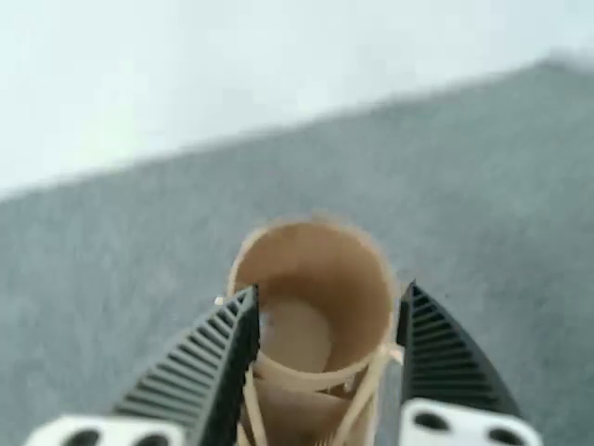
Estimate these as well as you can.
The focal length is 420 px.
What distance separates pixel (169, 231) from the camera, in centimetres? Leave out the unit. 34.6
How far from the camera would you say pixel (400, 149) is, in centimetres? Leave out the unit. 40.9
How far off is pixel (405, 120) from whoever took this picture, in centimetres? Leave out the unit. 42.6
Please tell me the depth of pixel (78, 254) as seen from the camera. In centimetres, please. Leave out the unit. 33.1
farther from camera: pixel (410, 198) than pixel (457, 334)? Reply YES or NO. YES
